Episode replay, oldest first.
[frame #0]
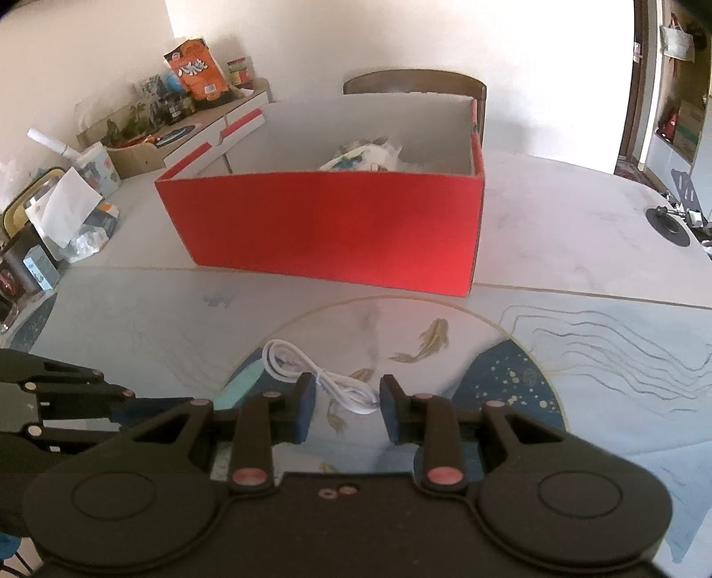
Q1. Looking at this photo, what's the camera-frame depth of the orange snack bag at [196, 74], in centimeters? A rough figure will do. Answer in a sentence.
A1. From the viewpoint of this photo, the orange snack bag at [196, 74] is 78 cm away.

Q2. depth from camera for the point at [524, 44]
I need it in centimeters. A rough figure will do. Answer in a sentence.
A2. The camera sees the point at [524, 44] at a depth of 67 cm.

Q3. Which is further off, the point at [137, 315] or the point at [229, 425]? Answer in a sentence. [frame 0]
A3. Given the point at [137, 315] and the point at [229, 425], the farther one from the lens is the point at [137, 315].

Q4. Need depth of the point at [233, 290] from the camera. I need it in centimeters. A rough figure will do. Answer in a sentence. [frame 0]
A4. The point at [233, 290] lies at roughly 30 cm from the camera.

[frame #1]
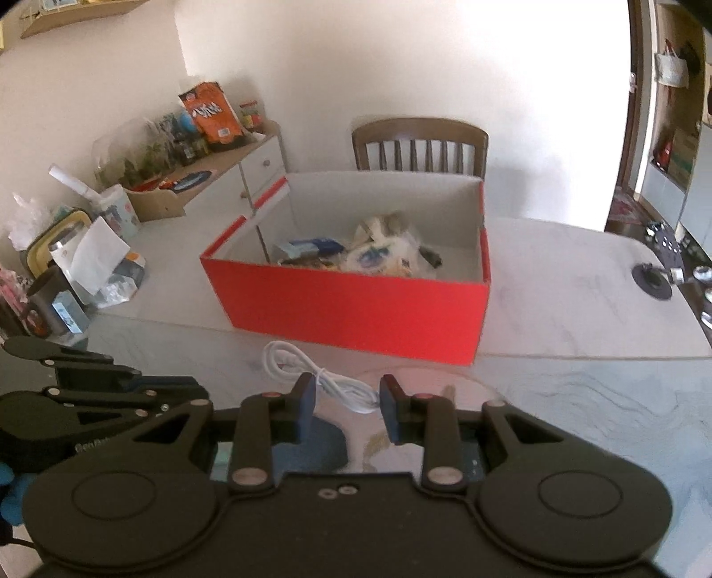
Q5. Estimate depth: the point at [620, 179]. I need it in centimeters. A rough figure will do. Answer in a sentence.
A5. Measured from the camera, the point at [620, 179] is 204 cm away.

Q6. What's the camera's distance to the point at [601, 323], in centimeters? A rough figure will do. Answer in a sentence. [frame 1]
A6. The distance from the camera to the point at [601, 323] is 32 cm.

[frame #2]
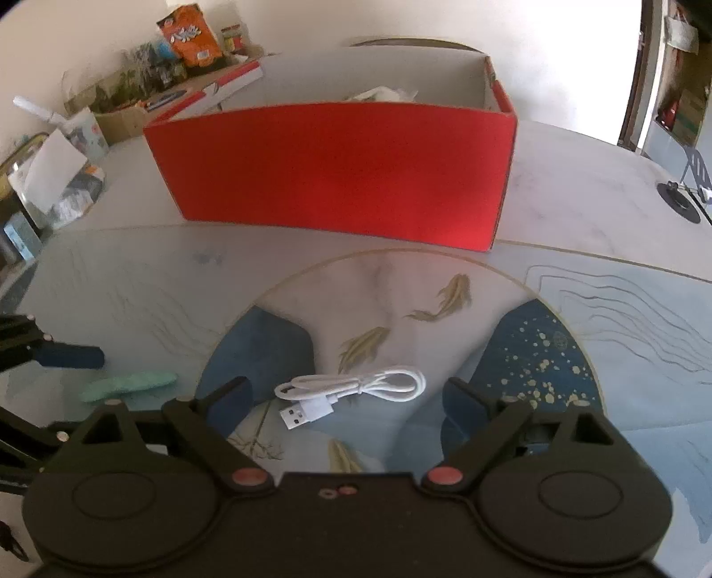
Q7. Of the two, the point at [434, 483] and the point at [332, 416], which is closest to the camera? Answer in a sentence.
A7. Between the point at [434, 483] and the point at [332, 416], the one closer to the camera is the point at [434, 483].

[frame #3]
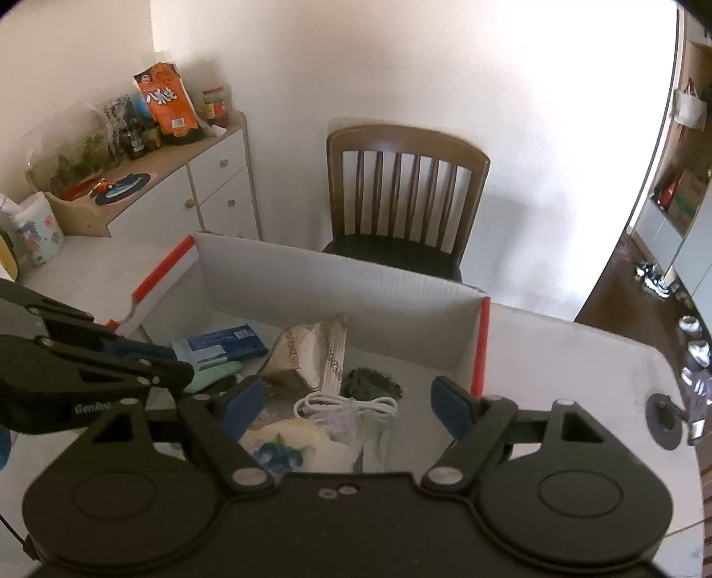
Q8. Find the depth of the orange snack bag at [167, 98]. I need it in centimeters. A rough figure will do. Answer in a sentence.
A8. Along the camera's viewing axis, the orange snack bag at [167, 98] is 67 cm out.

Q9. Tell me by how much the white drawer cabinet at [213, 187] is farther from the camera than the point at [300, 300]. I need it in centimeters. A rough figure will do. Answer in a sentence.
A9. The front-to-back separation from the point at [300, 300] back to the white drawer cabinet at [213, 187] is 53 cm.

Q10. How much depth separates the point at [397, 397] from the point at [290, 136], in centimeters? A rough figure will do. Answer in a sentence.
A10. How much farther the point at [290, 136] is than the point at [397, 397] from the camera: 64 cm.

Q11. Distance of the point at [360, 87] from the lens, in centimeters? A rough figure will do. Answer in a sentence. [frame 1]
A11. In camera coordinates, the point at [360, 87] has a depth of 94 cm.

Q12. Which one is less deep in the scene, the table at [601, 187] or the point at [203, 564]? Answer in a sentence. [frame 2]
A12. When the table at [601, 187] and the point at [203, 564] are compared by distance to the camera, the closer is the point at [203, 564].

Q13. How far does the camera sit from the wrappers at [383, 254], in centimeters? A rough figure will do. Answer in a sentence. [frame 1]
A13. By my estimate, the wrappers at [383, 254] are 31 cm from the camera.

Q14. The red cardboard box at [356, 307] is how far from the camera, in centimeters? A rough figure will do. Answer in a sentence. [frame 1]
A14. By my estimate, the red cardboard box at [356, 307] is 29 cm from the camera.

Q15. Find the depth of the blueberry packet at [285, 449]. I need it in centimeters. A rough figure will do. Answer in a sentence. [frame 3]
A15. Seen from the camera, the blueberry packet at [285, 449] lies at a depth of 18 cm.

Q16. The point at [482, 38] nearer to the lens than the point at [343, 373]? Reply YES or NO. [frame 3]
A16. NO

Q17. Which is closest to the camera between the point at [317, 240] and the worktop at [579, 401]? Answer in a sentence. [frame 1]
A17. Depth-wise, of the point at [317, 240] and the worktop at [579, 401], the nearer is the worktop at [579, 401].

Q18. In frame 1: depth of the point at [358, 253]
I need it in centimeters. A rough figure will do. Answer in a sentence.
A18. The depth at the point at [358, 253] is 33 cm.

